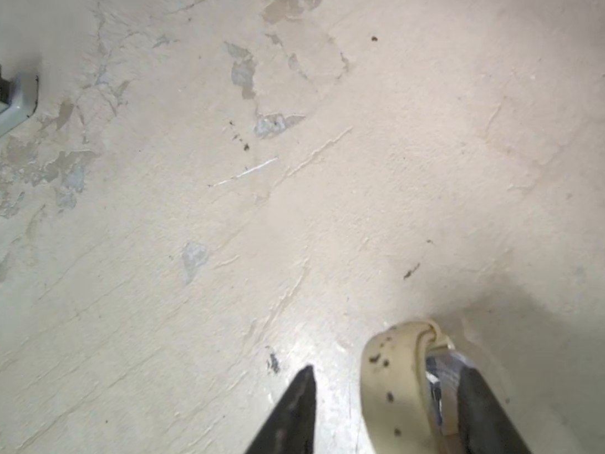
Between the cream watch near column 397, row 406 and the surface at column 86, row 435, the one lying at greater depth is the surface at column 86, row 435.
Seen from the camera, the surface at column 36, row 82 lies at a depth of 12.1 inches.
As for the surface at column 147, row 404 and the table near column 380, row 141, the farther away is the surface at column 147, row 404.
A straight line from the table near column 380, row 141 to the cream watch near column 397, row 406 would be 4.0 inches long.
The distance between the lens and the surface at column 217, row 122 is 8.2 inches.
